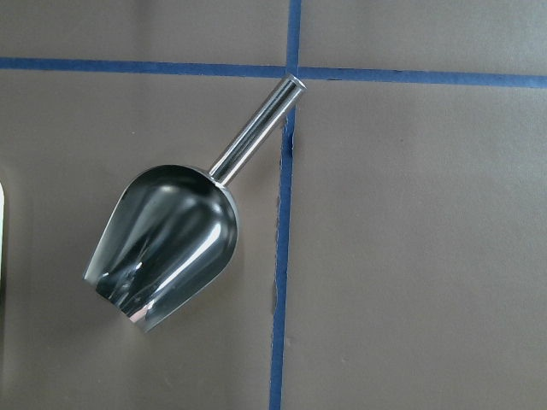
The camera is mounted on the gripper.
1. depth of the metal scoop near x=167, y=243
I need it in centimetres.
Close to 31.3 cm.
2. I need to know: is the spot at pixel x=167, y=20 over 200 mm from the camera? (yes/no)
Yes
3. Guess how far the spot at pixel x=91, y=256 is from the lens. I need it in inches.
Close to 13.5 in.
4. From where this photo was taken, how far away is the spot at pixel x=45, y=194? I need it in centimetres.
Somewhere near 34.3 cm.
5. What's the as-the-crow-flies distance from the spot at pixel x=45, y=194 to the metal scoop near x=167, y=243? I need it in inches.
Close to 4.9 in.
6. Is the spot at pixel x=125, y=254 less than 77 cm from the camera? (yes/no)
Yes
